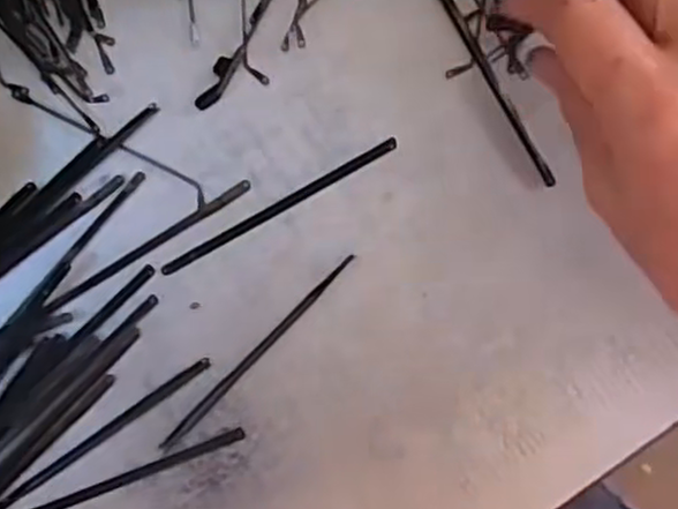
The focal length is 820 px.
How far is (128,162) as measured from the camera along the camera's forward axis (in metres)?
0.309

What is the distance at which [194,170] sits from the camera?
1.016 ft

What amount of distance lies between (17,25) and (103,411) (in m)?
0.150

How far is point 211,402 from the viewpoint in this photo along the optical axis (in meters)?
0.301

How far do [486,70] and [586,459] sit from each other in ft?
0.489

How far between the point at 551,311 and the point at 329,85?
0.119 metres

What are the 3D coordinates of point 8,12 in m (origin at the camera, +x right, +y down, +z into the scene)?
(-0.127, -0.093, 0.311)

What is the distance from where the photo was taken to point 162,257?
305 mm

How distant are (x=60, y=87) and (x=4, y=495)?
0.500ft

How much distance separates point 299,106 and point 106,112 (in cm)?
7.3

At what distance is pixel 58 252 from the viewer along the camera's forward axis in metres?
0.302

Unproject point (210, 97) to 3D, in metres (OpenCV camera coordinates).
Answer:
(-0.049, -0.060, 0.310)

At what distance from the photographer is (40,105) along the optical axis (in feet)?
1.017

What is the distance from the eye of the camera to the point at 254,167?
31.0 cm

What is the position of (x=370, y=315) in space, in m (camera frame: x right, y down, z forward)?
(0.012, 0.023, 0.305)

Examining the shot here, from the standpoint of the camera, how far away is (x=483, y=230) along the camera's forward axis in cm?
31.0

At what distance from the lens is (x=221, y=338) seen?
0.303 meters

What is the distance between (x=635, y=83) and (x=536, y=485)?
15.0cm
